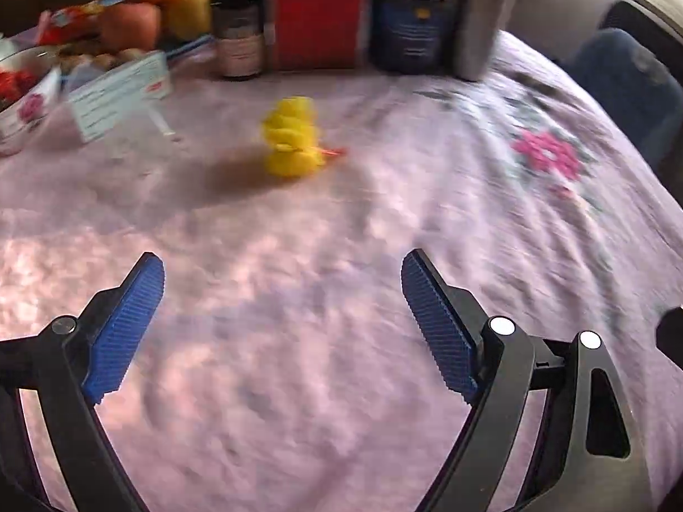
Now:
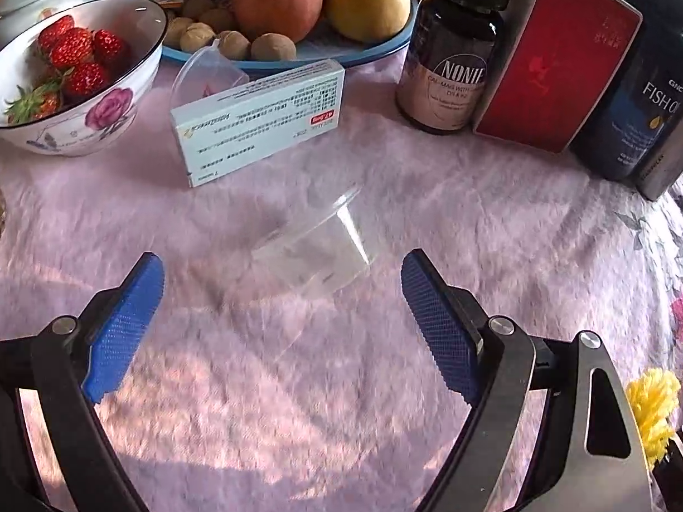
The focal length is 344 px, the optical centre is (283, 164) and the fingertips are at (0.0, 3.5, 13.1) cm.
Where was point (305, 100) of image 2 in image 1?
[141, 75]
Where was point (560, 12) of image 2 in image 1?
out of view
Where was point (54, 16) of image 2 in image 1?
out of view
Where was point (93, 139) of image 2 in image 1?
[25, 130]
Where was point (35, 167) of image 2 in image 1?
out of view
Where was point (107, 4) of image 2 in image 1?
[20, 55]
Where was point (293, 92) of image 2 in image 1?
[132, 72]
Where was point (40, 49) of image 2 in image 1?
out of view
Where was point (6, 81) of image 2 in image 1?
out of view
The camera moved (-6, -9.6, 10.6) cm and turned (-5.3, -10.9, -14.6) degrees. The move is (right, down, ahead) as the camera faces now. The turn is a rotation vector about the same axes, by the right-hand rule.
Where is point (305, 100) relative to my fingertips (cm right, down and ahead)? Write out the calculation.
Match in image 1: (141, 75)
Lens distortion: too large to triangulate
Depth ≈ 19.2 cm
Right of the camera = (x - centre x) * depth / focal length = (305 - 283) * 19.2 / 344 = 1.2 cm
Down from the camera = (y - centre y) * depth / focal length = (100 - 164) * 19.2 / 344 = -3.6 cm
From the fingertips = (right, down, depth) - fingertips = (1.2, -3.6, 19.2) - (0.0, 3.5, 13.1) = (1.2, -7.1, 6.1) cm
Is that point where the fingertips would close? no
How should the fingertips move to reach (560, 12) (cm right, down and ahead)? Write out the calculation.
Match in image 1: out of view, so can't triangulate
Depth ≈ 14.2 cm
Right of the camera ≈ 16.8 cm
Down from the camera ≈ -9.2 cm
From the fingertips = (right, down, depth) - fingertips = (16.8, -9.2, 14.2) - (0.0, 3.5, 13.1) = (16.8, -12.7, 1.1) cm
Is that point where the fingertips would close? no
